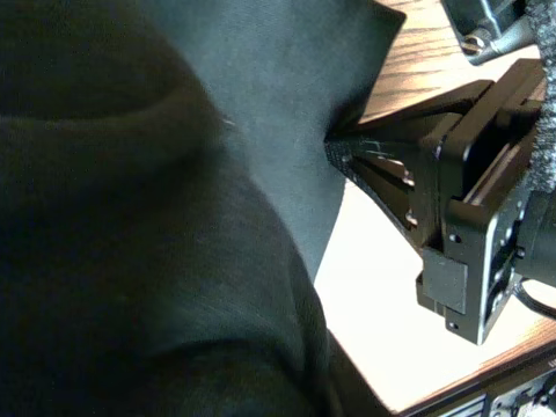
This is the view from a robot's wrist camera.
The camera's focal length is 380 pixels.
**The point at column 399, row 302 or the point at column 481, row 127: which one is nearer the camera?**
point at column 481, row 127

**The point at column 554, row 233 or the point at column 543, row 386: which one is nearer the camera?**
point at column 554, row 233

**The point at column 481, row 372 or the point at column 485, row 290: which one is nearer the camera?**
point at column 485, row 290

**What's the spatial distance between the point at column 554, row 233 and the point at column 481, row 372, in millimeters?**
343

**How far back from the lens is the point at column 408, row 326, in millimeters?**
309

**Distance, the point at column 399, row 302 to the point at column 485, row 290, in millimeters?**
192

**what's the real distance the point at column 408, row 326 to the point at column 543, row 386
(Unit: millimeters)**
208

